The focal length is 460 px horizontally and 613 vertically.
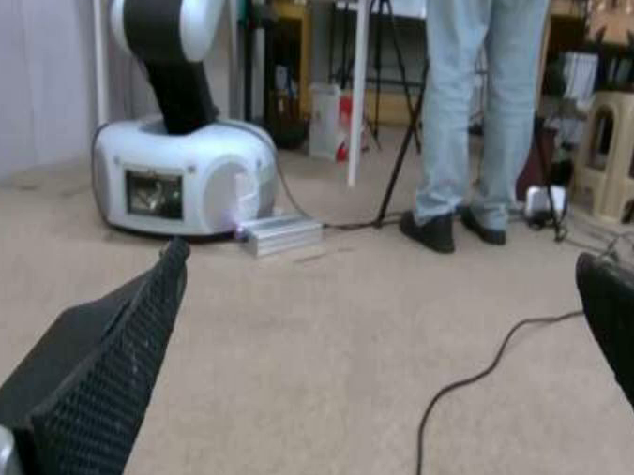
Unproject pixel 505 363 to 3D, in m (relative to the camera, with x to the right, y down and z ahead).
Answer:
(0.376, 0.188, 0.873)

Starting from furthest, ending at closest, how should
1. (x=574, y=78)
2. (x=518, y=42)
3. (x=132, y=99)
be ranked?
1. (x=574, y=78)
2. (x=132, y=99)
3. (x=518, y=42)

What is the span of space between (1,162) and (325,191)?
113.6 cm

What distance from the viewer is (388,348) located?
89.7 centimetres

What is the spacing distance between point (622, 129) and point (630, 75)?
0.19 meters

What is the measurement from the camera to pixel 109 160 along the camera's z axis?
125.8 centimetres

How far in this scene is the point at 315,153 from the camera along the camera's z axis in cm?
230.0

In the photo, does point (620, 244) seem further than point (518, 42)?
Yes

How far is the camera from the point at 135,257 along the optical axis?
1196 millimetres

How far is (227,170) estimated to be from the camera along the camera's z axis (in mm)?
1260

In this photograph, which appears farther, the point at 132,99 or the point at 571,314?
the point at 132,99

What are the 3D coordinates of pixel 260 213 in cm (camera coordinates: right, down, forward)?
(-16.1, -5.0, 135.1)

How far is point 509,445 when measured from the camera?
0.68 metres

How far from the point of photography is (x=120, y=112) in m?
2.23

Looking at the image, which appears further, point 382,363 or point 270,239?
point 270,239

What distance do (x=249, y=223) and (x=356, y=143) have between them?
726mm

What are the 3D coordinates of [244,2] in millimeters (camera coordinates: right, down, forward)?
(-378, -930, 2515)

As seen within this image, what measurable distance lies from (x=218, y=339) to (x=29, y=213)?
0.86m

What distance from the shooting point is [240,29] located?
248.3 cm

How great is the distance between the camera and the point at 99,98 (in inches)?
77.18

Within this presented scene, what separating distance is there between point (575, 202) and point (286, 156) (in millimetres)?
1324

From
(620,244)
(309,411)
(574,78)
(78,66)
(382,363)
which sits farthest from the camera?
(574,78)

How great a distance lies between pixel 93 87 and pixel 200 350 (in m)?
1.48
